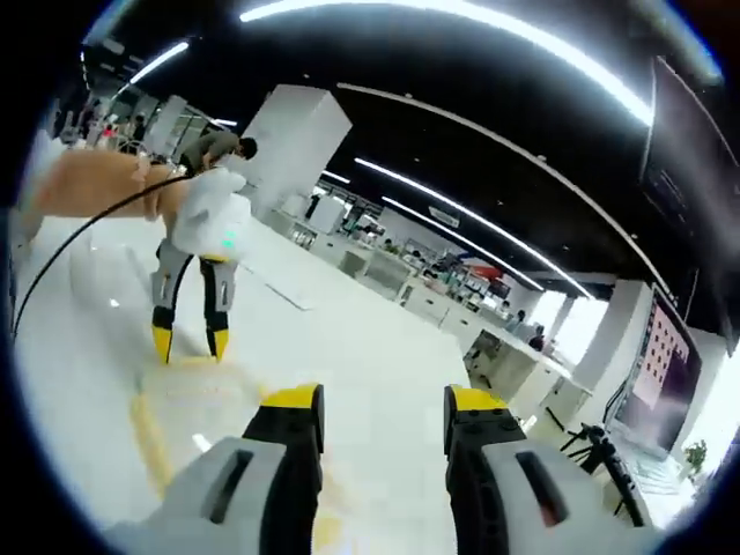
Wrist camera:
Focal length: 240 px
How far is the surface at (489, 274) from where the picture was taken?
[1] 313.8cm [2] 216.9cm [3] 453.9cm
[3]
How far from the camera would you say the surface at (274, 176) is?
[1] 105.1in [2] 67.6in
[1]
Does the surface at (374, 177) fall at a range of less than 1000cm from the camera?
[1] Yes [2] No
[1]
